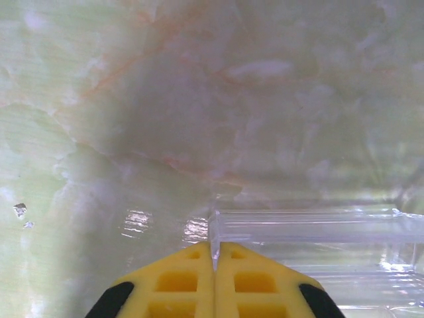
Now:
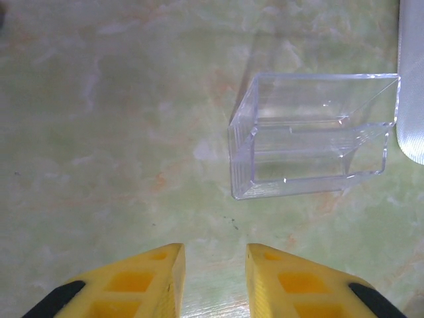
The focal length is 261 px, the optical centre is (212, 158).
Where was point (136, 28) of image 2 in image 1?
out of view
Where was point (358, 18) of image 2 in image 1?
out of view
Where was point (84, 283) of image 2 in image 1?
on the gripper
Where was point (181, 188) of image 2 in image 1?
out of view
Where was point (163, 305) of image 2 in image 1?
on the gripper
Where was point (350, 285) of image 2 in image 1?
on the gripper
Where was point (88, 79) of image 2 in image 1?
out of view
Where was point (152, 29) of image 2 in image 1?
out of view
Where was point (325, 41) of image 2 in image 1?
out of view
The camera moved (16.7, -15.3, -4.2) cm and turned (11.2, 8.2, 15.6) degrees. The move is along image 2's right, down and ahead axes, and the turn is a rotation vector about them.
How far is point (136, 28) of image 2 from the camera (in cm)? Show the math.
Same point in image 1: out of view, so can't triangulate
Depth by eye ≈ 20.0 cm
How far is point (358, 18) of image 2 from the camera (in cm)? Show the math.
Same point in image 1: out of view, so can't triangulate
Depth by eye ≈ 23.7 cm
